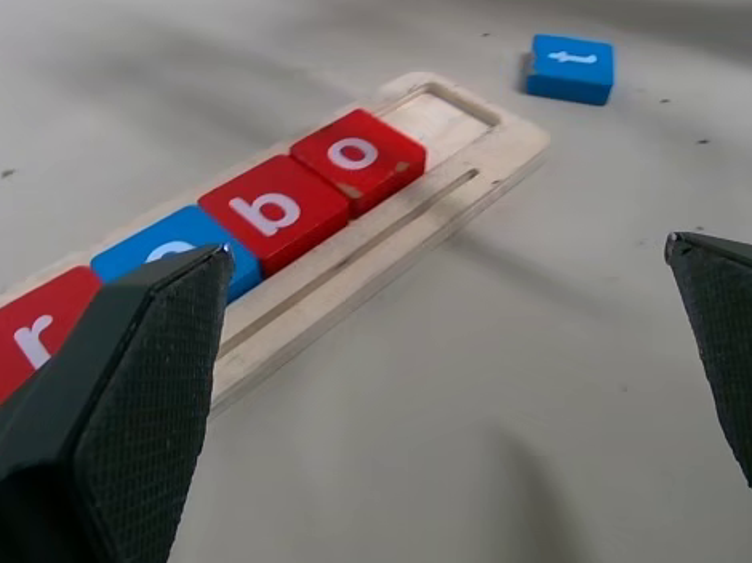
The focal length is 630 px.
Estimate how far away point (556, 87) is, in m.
0.232
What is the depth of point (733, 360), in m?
0.085
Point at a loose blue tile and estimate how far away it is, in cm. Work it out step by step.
Position in the image: (572, 66)
Edge pixels: (526, 62), (614, 76)
Size in the image = sqrt((614 - 526)**2 + (76 - 62)**2) = 89 px
True size ~ 3.3 cm
Distance from the camera = focal length * true size / size in the image = 630 * 3.3 / 89 = 23.4 cm
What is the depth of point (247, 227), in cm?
16.4
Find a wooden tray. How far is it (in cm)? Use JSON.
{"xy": [437, 184], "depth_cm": 19.5}
